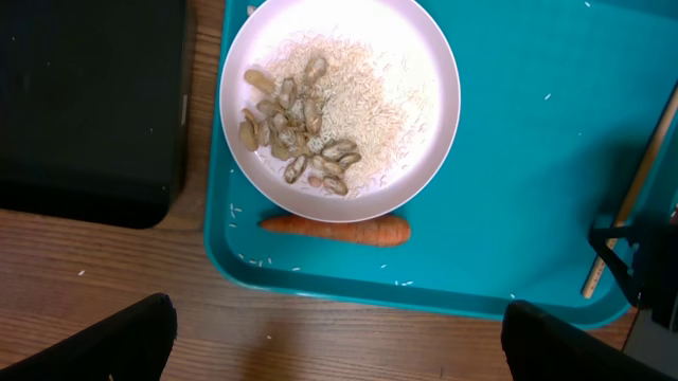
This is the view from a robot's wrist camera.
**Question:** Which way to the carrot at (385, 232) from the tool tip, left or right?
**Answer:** right

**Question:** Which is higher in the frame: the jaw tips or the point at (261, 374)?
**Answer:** the jaw tips

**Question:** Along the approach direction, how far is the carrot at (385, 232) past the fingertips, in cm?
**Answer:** 17.4cm

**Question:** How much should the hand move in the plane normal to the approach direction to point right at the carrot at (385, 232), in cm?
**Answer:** right: 3.8cm; down: 8.6cm

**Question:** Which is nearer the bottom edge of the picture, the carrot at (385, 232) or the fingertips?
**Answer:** the fingertips

